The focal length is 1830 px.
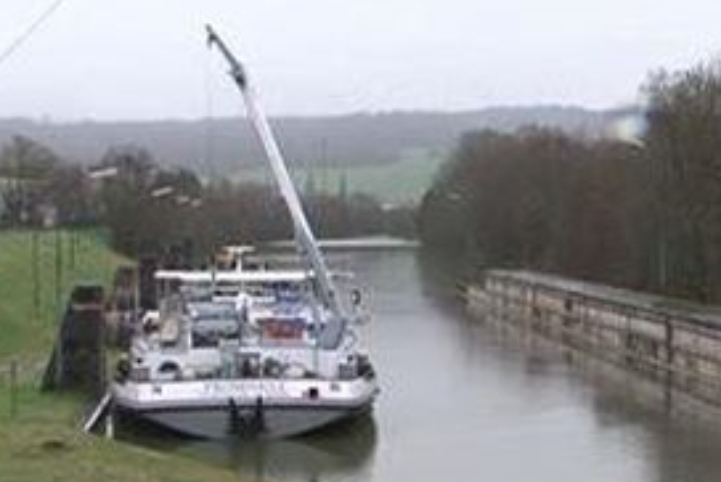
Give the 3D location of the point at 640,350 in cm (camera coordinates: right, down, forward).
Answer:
(1052, 414, 6854)

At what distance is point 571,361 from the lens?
229ft

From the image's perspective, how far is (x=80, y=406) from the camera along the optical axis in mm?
43186

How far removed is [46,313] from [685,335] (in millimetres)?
27710

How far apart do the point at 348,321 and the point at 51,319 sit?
23199 mm

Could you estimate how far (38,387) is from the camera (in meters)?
45.2

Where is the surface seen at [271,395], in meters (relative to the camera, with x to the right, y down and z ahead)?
(-2.12, 3.70, 43.78)

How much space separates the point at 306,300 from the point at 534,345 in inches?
713

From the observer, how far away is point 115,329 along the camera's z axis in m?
64.6

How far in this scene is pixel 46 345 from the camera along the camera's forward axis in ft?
212

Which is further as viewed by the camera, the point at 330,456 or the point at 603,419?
the point at 603,419

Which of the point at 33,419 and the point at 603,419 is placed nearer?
the point at 33,419

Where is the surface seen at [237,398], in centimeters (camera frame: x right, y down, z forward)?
(-290, 371, 4322)

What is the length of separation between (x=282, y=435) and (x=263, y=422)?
26.0 inches

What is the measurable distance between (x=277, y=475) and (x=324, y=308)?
764 inches

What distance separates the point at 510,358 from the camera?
71.0 metres

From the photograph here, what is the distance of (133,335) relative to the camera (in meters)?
60.2

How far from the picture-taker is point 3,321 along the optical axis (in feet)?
218

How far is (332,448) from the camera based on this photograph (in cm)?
4238

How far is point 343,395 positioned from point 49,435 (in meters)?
13.4
